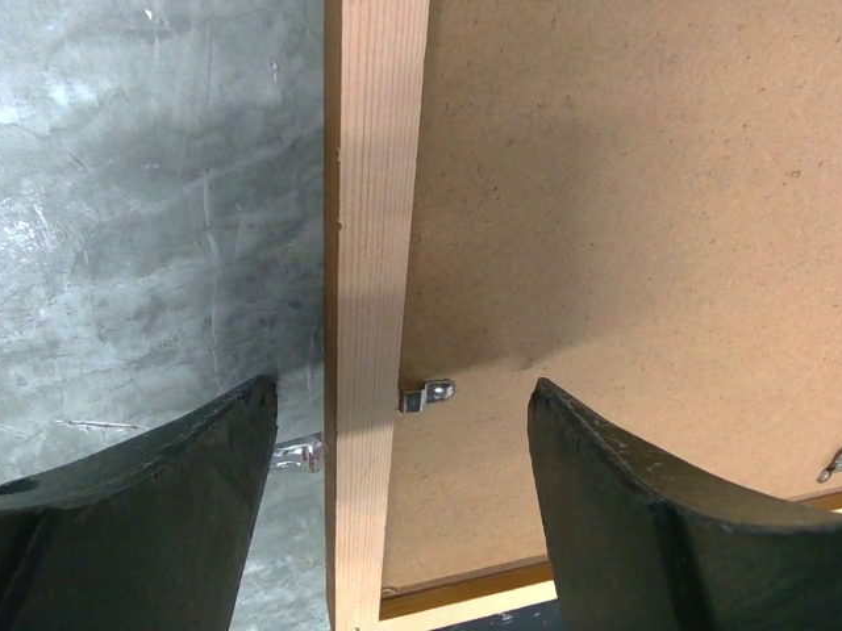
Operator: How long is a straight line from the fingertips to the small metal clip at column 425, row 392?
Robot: 1.2 cm.
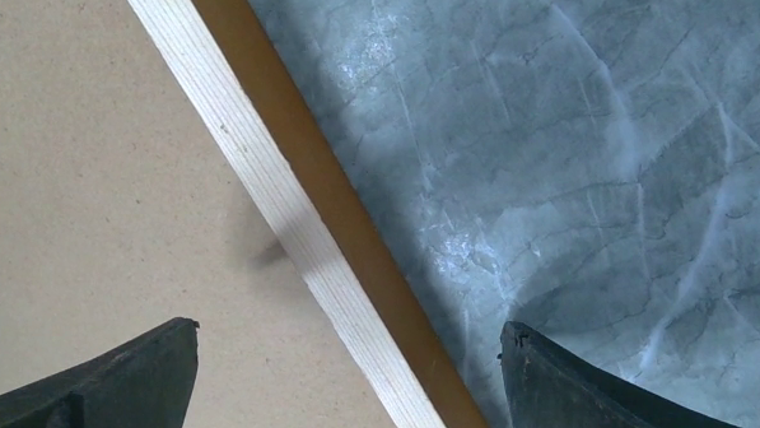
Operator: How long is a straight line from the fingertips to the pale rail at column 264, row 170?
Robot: 4.8 cm.
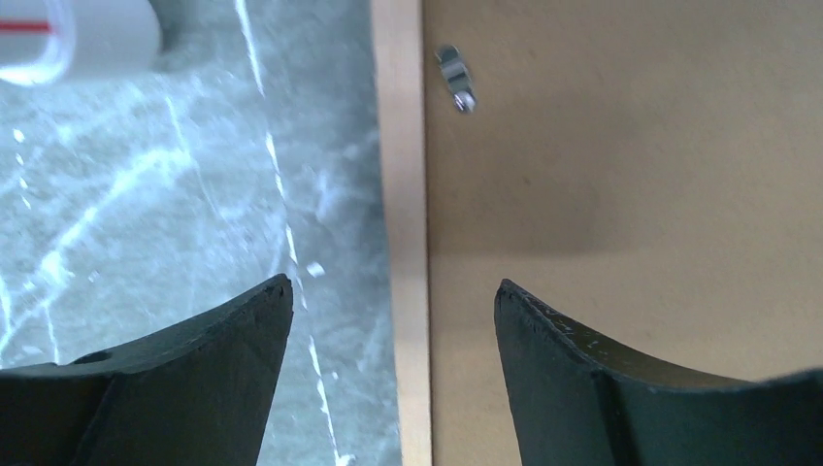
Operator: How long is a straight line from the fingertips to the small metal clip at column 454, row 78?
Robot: 7.4 cm.
